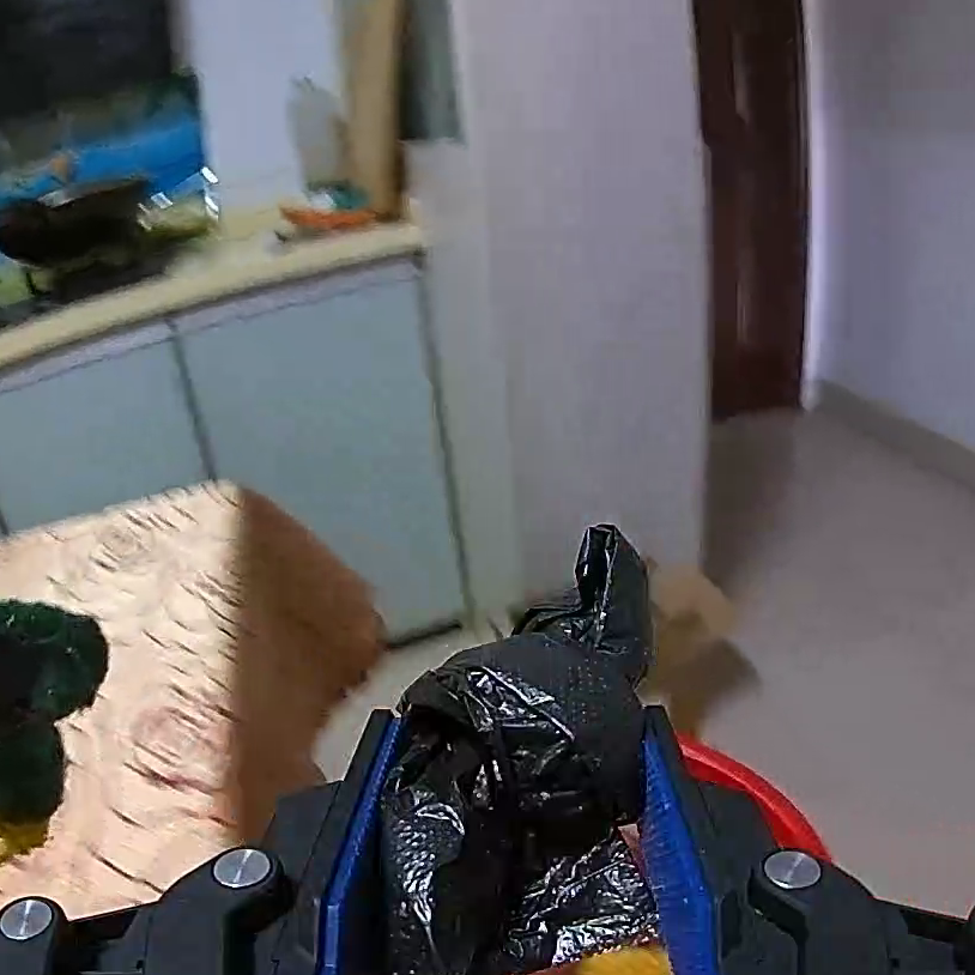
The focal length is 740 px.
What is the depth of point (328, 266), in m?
0.994
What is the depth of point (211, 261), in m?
1.019
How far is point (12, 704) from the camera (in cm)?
14.8
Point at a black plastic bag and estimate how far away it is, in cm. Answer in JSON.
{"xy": [514, 779], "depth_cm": 10.7}
